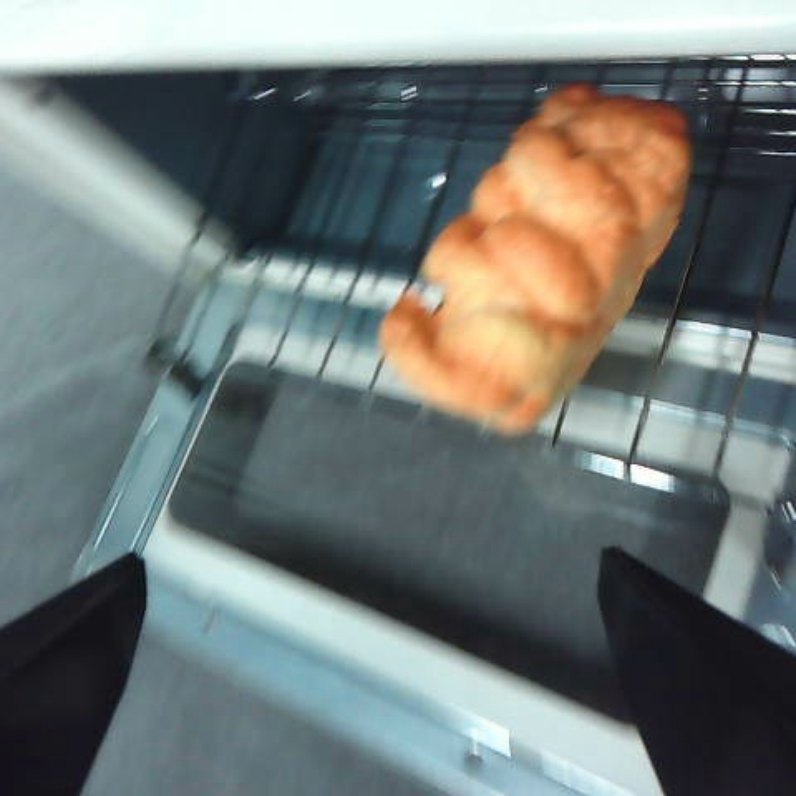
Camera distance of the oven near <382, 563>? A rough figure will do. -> 0.33 m or so.
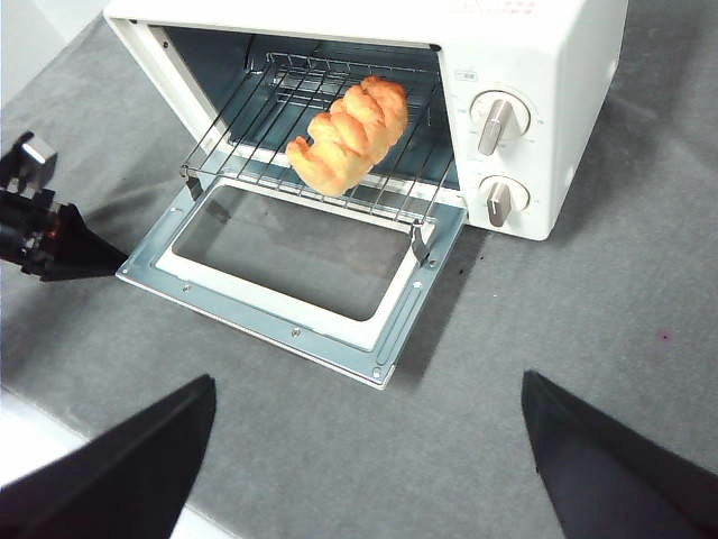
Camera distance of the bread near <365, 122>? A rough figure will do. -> 0.39 m or so.
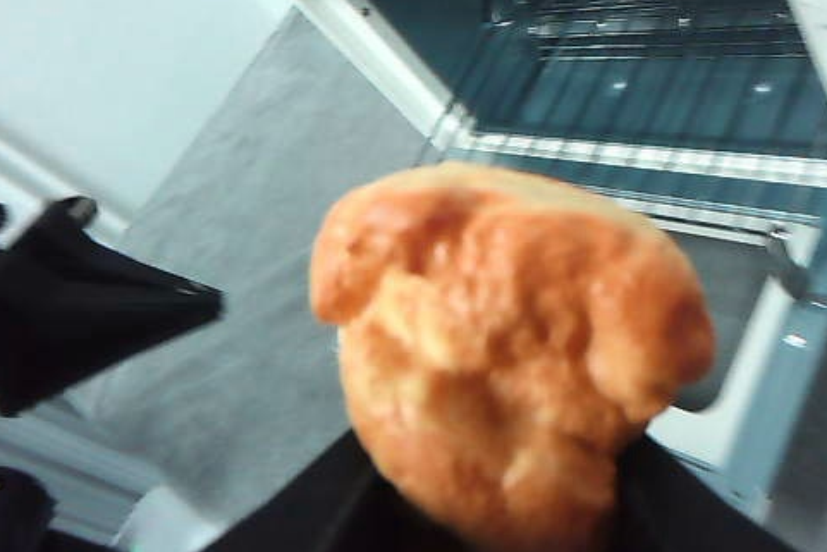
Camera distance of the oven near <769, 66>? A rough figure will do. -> 0.44 m or so.
